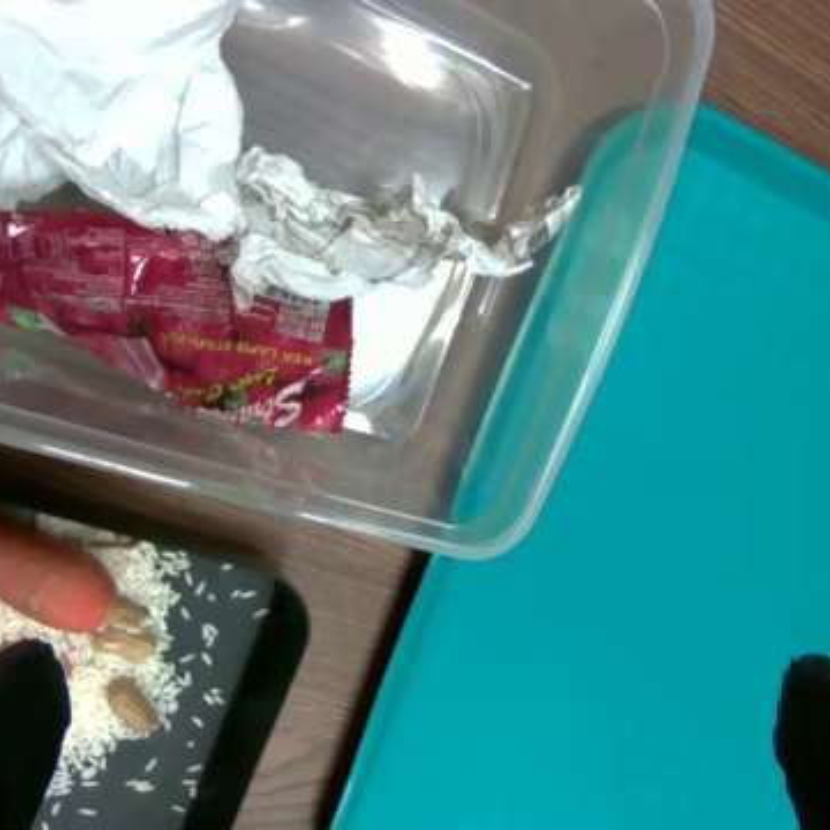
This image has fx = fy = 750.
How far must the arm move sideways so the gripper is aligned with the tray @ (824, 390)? For the fingers to line up with the tray @ (824, 390), the hand should shift 0.204 meters right.
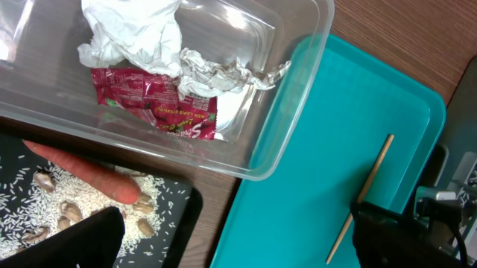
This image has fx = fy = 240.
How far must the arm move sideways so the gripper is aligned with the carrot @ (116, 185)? For the fingers to line up with the carrot @ (116, 185), the hand should shift 0.136 meters left.
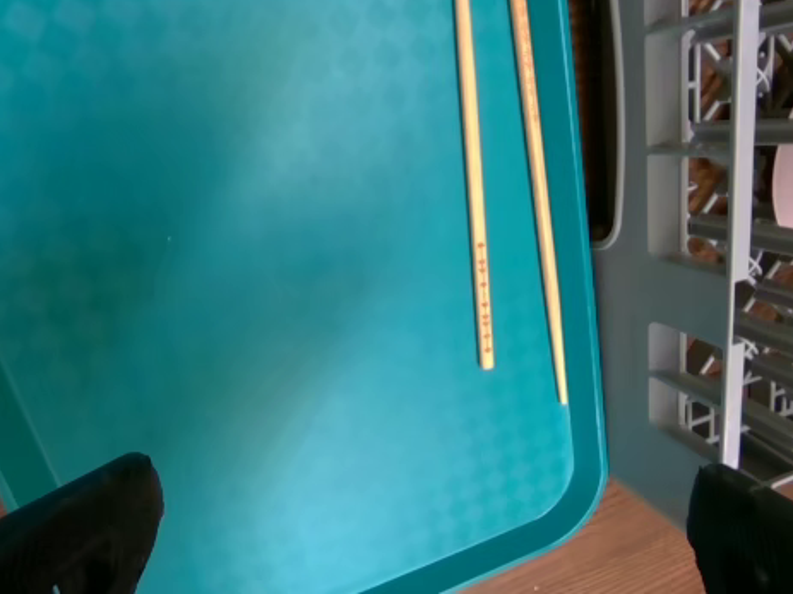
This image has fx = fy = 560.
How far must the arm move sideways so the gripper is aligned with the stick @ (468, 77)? For the fingers to line up with the stick @ (468, 77), the hand should shift 0.021 meters right.
